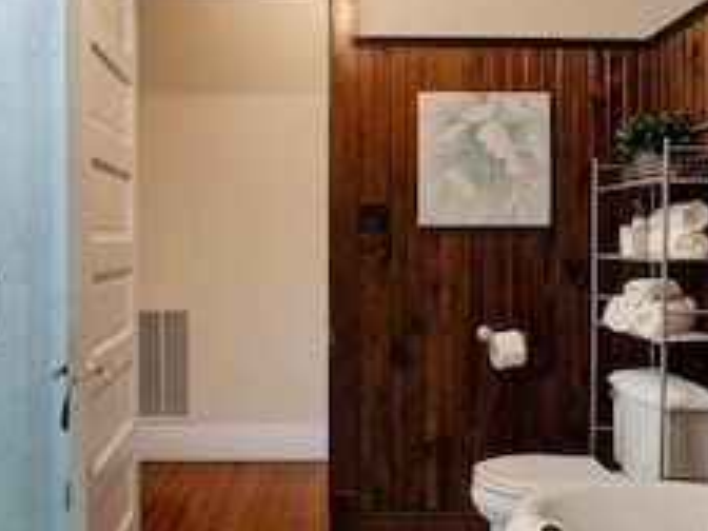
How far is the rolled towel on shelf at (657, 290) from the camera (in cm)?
213.6
